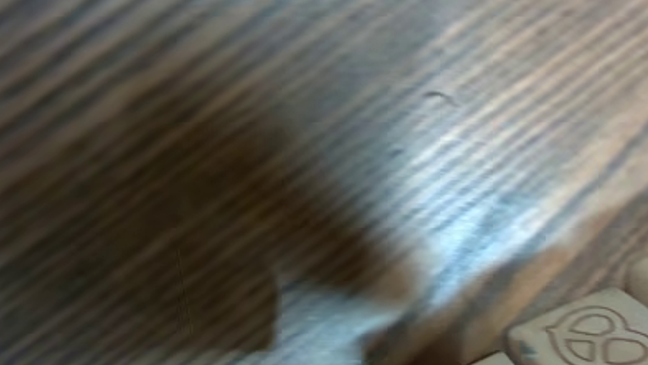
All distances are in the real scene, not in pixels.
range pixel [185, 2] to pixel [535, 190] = 74 millimetres
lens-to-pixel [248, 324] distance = 105 millimetres
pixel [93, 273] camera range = 98 millimetres
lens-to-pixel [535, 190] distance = 107 millimetres
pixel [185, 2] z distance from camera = 89 millimetres
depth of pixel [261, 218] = 100 millimetres
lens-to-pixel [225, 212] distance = 99 millimetres
